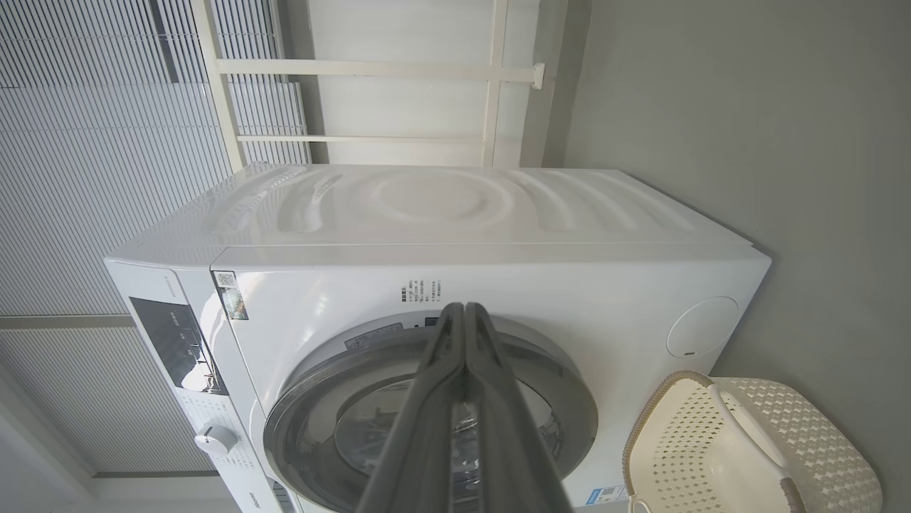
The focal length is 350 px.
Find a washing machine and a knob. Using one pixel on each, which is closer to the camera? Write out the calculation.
Washing machine: at (289, 283), depth ~ 40.5 cm
Knob: at (213, 439), depth ~ 54.4 cm
Comparison: 40.5 < 54.4
Closer: washing machine
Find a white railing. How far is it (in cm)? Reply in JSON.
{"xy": [492, 73], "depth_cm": 112.4}
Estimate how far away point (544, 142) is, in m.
1.127
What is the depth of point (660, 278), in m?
0.442
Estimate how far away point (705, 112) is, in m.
0.580
